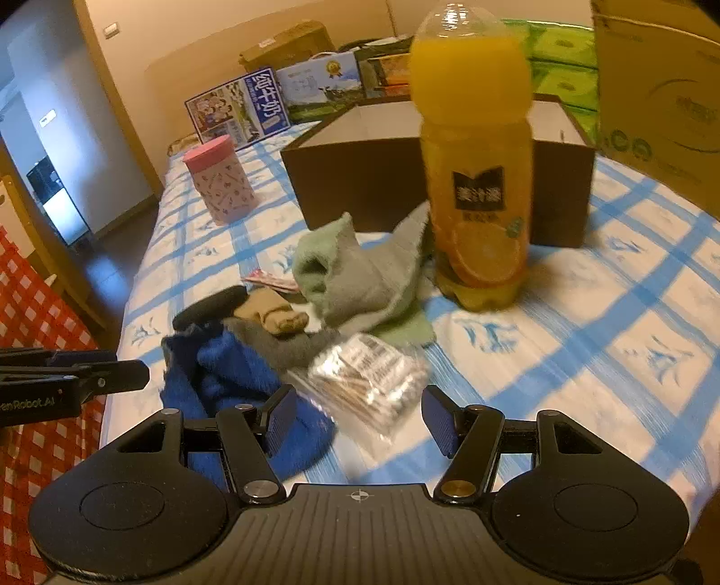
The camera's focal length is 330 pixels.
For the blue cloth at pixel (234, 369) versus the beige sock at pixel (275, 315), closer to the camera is the blue cloth.
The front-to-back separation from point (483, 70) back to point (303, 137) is 23.9cm.
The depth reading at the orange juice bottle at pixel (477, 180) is 20.4cm.
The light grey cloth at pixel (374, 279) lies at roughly 27.9cm from the camera.
